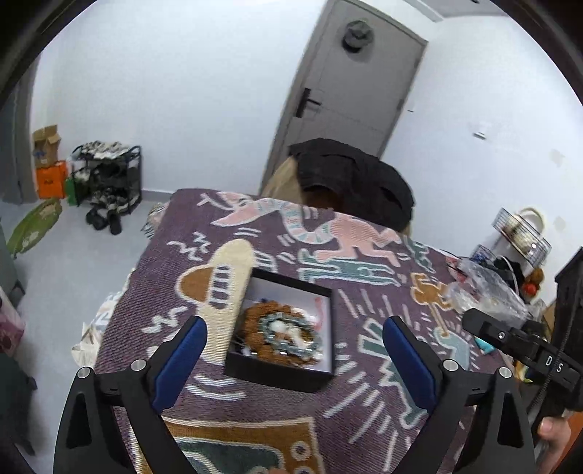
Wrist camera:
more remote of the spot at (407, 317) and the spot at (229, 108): the spot at (229, 108)
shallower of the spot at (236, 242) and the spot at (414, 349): the spot at (414, 349)
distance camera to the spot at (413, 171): 51.3 in
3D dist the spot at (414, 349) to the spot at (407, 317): 12.9 in
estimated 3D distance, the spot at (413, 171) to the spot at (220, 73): 58.4 in
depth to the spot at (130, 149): 45.9 in
